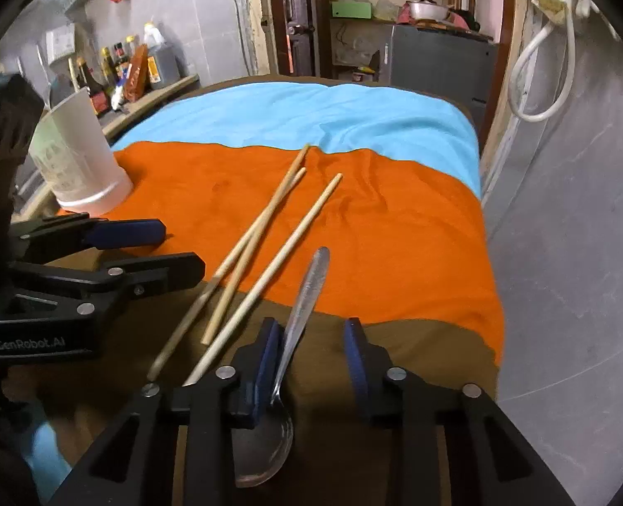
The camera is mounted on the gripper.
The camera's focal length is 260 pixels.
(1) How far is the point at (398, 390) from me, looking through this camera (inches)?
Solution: It's roughly 2.7 in from the lens.
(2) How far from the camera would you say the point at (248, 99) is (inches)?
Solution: 11.5 in or so.
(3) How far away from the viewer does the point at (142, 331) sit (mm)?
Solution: About 122 mm from the camera.
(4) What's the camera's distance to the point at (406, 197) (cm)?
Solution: Roughly 18.6 cm from the viewpoint.
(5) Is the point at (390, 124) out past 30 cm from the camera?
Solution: No
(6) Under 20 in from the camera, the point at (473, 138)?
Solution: Yes
